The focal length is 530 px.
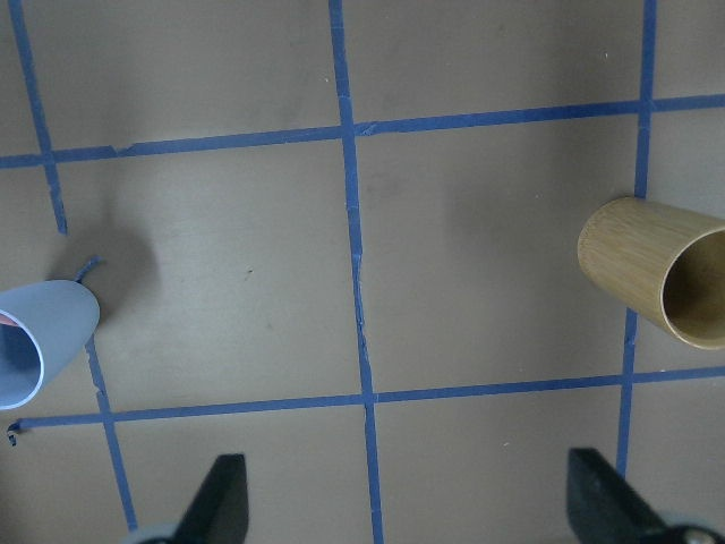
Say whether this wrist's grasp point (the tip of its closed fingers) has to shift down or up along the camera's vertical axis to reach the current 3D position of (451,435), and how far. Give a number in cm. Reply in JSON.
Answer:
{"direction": "down", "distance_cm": 9.6}

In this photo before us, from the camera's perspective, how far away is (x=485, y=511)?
519 mm

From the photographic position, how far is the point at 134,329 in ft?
1.53

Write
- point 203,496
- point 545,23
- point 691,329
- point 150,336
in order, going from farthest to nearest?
point 150,336 → point 545,23 → point 691,329 → point 203,496

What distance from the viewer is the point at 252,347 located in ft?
1.55

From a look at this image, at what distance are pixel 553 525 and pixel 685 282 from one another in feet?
0.91

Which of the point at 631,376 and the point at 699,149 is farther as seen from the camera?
the point at 631,376

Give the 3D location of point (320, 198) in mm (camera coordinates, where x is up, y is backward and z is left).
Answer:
(60, -435, 37)

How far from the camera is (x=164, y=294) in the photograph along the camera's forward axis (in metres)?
0.46

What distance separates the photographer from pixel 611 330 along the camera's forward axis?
466 mm

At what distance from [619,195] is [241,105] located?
31.4 cm

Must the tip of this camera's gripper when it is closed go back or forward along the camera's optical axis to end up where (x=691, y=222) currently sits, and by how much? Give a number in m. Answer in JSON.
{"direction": "forward", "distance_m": 0.175}

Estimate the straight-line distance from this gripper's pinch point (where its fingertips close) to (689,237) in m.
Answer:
0.26

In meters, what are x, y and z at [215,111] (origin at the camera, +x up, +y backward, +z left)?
(0.127, -0.417, 0.118)

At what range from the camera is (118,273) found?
45.4cm

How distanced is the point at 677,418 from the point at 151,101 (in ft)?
1.77

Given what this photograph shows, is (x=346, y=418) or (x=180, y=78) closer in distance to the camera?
(x=180, y=78)

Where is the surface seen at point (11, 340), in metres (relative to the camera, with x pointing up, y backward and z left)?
(-0.055, -0.418, 0.282)

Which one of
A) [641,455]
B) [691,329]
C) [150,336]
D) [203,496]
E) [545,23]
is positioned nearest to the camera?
[203,496]

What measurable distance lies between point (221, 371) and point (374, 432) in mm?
152

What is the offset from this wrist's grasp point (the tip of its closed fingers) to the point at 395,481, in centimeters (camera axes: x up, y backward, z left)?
(-14.4, -34.9, -1.8)

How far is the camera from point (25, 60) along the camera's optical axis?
0.41 meters

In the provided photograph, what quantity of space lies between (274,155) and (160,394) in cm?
24.4

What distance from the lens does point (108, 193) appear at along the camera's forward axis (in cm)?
43.5

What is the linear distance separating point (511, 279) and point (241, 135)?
255 mm

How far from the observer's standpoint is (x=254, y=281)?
0.46 meters
